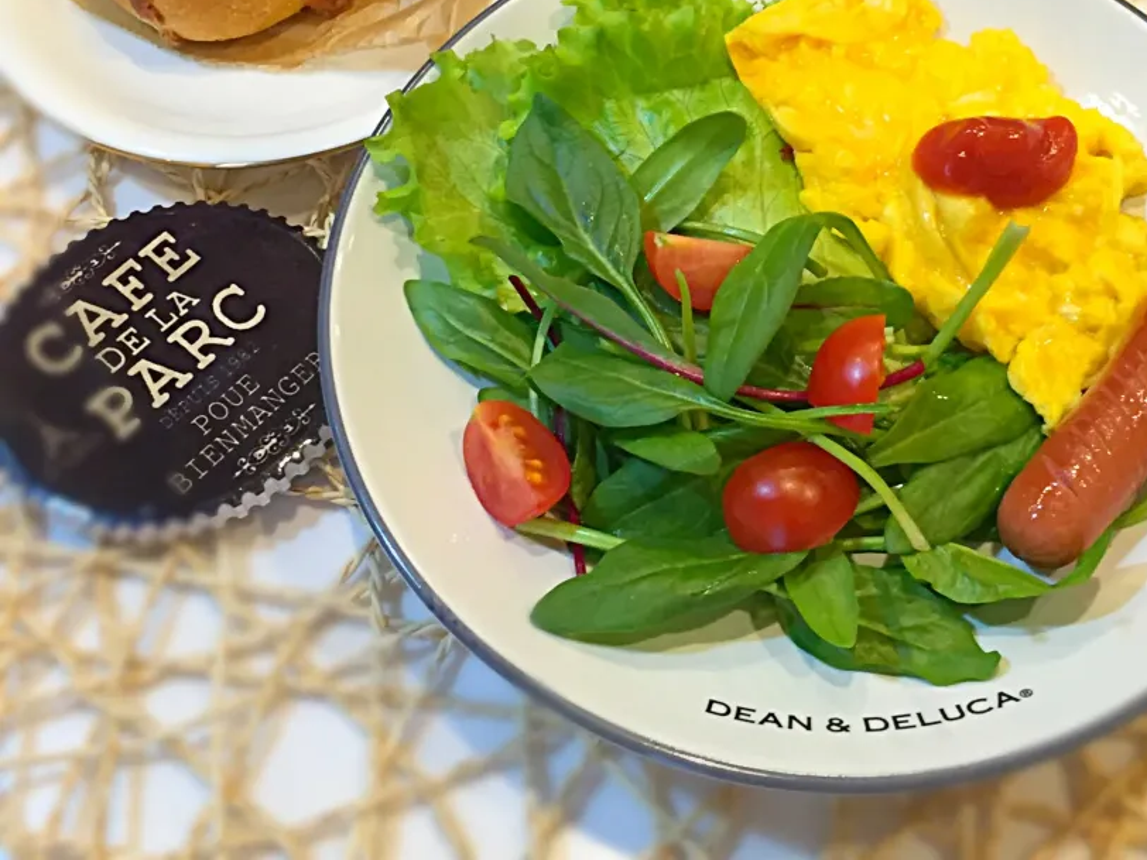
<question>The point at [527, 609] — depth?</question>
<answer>40.6 centimeters</answer>
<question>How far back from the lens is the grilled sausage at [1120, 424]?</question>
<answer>41.0 centimeters</answer>
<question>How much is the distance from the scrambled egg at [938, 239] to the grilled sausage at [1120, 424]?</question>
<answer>6.7 centimeters</answer>
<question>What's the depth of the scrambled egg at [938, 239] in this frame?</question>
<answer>45.1 centimeters</answer>
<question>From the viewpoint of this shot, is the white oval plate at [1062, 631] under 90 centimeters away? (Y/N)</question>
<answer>Y</answer>
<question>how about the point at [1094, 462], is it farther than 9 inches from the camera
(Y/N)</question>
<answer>Y</answer>
